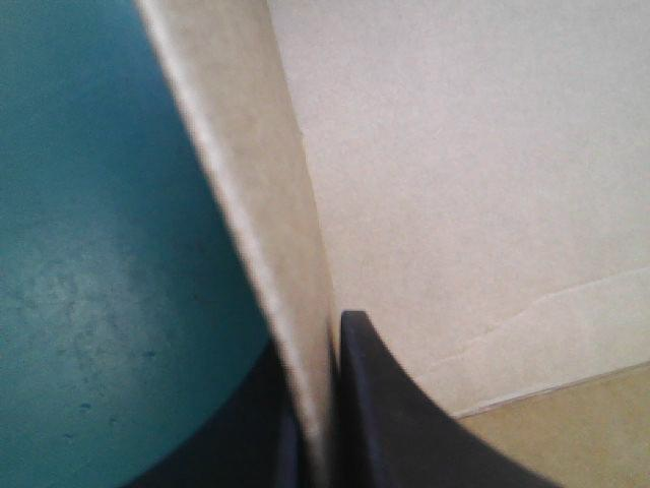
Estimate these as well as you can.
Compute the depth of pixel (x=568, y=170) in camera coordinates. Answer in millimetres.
169 mm
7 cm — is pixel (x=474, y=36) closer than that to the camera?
nope
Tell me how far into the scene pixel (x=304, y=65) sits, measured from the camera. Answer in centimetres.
15.8 cm
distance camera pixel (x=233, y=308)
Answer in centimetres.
17.2 cm
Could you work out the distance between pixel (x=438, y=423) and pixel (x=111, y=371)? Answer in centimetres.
13.5 cm
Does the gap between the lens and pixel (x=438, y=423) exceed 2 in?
yep
